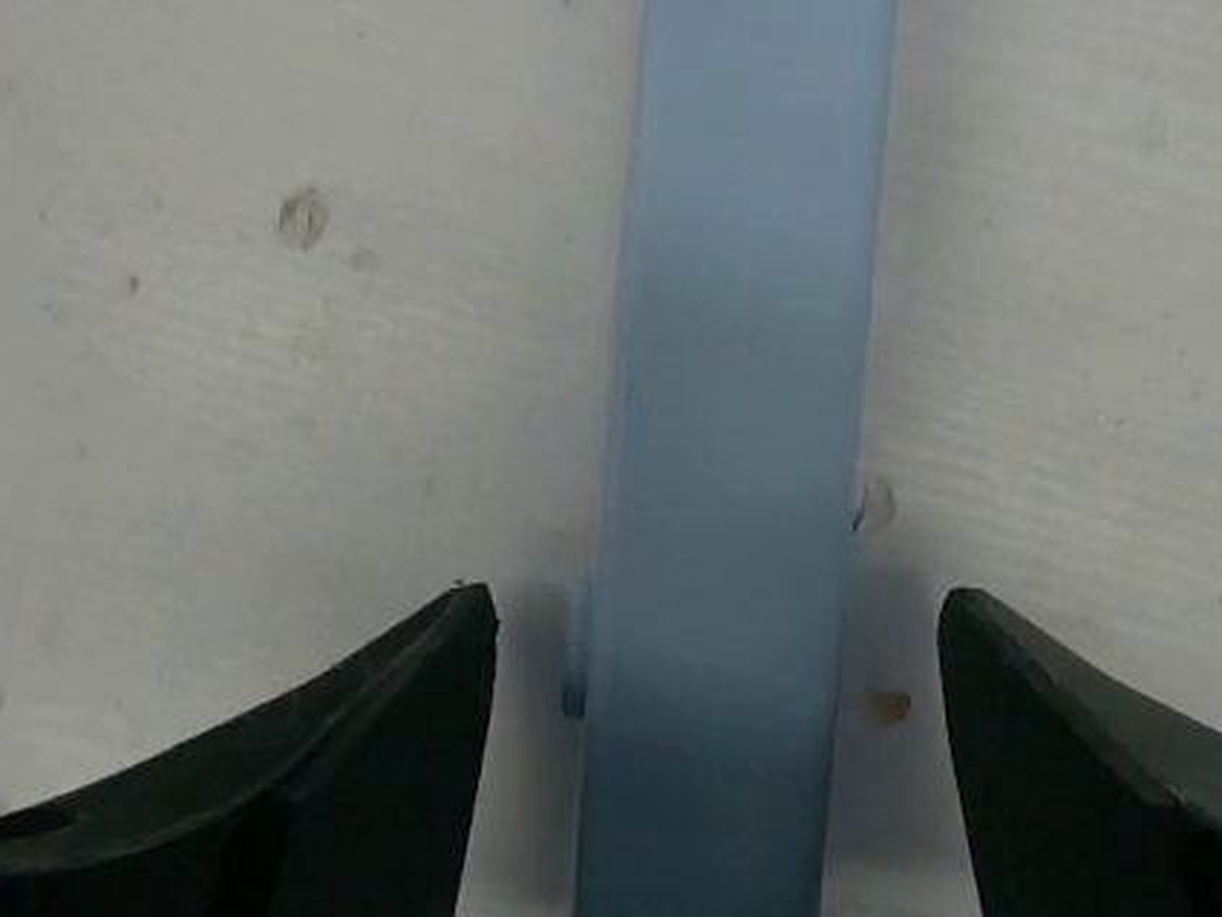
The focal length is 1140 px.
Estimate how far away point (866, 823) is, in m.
0.159
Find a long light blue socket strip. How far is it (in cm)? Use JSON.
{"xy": [747, 347], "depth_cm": 12.6}
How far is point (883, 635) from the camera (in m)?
0.159
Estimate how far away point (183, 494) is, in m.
0.158
